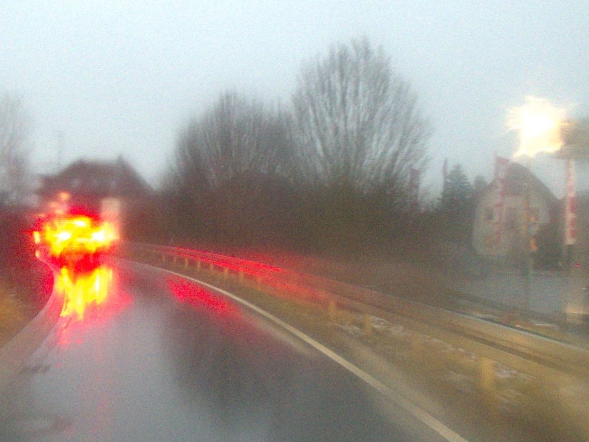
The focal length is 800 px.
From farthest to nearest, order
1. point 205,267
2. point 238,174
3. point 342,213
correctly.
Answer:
1. point 238,174
2. point 205,267
3. point 342,213

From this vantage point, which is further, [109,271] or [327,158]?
[109,271]

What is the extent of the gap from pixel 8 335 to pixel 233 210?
2543 centimetres

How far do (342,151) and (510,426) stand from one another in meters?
16.2

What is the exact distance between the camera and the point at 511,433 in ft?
21.4

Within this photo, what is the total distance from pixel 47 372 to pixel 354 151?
14.5 metres

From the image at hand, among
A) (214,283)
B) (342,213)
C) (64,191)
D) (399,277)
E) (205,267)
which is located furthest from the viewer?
(64,191)

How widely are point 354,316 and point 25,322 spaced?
5.65 m

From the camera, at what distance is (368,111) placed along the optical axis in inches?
948

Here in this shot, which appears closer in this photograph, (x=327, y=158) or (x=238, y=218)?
(x=327, y=158)

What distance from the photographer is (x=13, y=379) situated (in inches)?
317

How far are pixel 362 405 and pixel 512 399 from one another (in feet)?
4.85

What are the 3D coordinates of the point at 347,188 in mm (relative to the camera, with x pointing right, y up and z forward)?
(1521, 880, 23241)

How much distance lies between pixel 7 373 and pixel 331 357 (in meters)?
3.98

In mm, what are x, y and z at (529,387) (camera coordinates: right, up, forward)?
(2327, -1575, 8124)

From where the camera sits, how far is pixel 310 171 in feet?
74.4

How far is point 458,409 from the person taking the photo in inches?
287

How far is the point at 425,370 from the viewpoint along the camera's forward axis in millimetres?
9288

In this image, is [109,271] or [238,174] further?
[109,271]

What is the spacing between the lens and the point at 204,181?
33.8 m

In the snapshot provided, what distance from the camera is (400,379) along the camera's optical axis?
28.2 ft

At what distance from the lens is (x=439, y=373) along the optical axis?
8.91 m

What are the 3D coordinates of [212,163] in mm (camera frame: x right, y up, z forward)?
(-3441, 2300, 33617)
